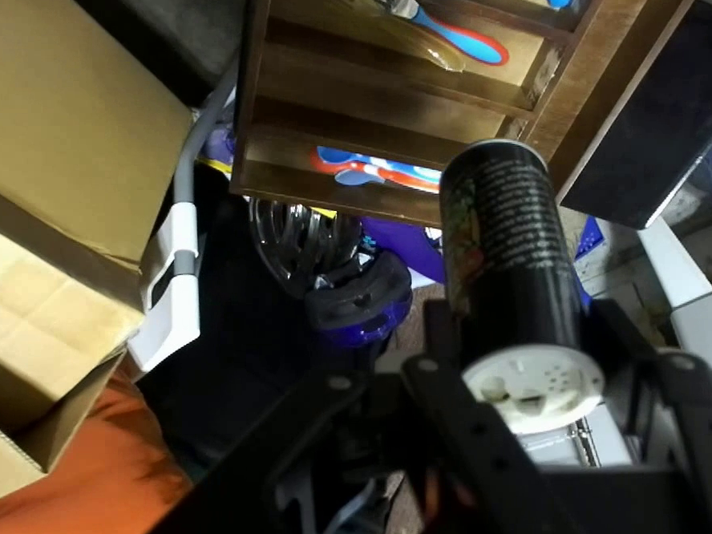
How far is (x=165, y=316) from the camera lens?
65.3 centimetres

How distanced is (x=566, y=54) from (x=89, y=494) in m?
0.531

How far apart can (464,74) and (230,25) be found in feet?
2.580

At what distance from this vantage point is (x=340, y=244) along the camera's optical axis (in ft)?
3.551

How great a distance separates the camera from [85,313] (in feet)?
1.665

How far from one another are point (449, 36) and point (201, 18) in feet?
2.650

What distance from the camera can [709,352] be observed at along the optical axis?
33.24 inches

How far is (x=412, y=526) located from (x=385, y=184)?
77.4 centimetres

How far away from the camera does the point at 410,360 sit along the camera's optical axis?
0.129 meters

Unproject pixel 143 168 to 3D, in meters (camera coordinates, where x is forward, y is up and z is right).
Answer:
(0.672, 0.108, -0.230)

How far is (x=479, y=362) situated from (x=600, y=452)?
4.110ft

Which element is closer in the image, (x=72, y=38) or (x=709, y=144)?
(x=709, y=144)

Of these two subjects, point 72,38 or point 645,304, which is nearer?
point 72,38

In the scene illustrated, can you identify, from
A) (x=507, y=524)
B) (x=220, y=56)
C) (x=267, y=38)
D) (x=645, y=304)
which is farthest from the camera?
(x=645, y=304)

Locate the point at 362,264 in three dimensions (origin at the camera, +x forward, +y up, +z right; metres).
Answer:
(1.111, 0.005, 0.013)

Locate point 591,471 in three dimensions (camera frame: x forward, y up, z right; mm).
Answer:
(93, -34, 39)

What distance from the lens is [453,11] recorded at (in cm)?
44.9

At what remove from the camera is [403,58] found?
0.478 m

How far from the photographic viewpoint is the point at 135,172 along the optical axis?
65.9 centimetres

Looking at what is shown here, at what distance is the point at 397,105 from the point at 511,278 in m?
0.396

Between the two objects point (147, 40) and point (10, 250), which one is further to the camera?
point (147, 40)

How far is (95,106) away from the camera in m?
0.659

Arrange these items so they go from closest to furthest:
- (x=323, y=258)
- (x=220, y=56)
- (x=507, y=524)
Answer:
(x=507, y=524)
(x=323, y=258)
(x=220, y=56)
